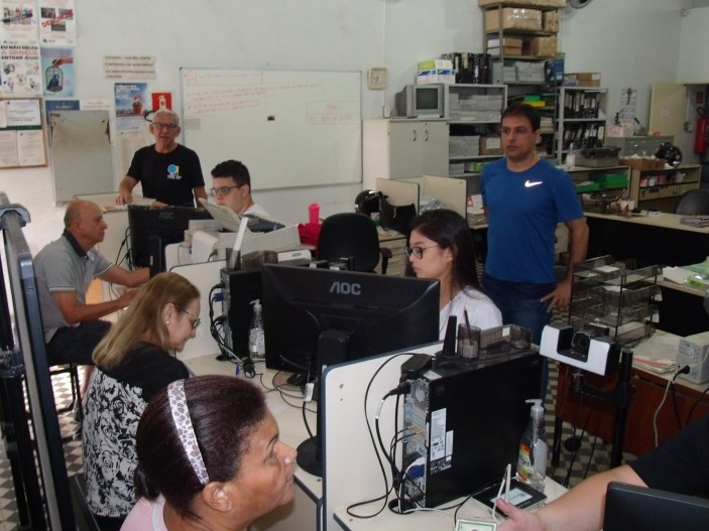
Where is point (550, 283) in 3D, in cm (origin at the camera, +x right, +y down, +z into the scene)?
(90, 8, 302)

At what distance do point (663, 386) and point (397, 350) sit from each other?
1559mm

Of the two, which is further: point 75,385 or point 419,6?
point 419,6

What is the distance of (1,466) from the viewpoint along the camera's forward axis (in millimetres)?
3126

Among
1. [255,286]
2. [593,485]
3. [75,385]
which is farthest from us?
[75,385]

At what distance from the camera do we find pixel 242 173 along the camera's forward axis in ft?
11.6

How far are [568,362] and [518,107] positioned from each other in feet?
5.87

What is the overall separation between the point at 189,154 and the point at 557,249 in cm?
378

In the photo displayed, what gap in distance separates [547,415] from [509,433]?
6.60ft

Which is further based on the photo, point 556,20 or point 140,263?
point 556,20

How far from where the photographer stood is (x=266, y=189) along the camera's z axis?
620cm

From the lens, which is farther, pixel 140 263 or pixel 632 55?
pixel 632 55

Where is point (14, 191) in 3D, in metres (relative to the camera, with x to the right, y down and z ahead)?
(-2.68, -0.58, 5.06)

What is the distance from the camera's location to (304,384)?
2350 millimetres

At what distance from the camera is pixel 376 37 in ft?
21.4

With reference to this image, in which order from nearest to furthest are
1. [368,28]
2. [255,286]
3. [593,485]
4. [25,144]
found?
[593,485] < [255,286] < [25,144] < [368,28]

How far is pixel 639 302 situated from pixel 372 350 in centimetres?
169

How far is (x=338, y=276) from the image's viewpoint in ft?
6.20

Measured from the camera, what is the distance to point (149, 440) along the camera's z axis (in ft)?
3.74

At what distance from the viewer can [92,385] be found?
1.94m

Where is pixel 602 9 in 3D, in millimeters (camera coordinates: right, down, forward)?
(3157, -3263, 8310)

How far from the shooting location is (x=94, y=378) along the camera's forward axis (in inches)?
76.1

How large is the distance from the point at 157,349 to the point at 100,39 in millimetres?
4125
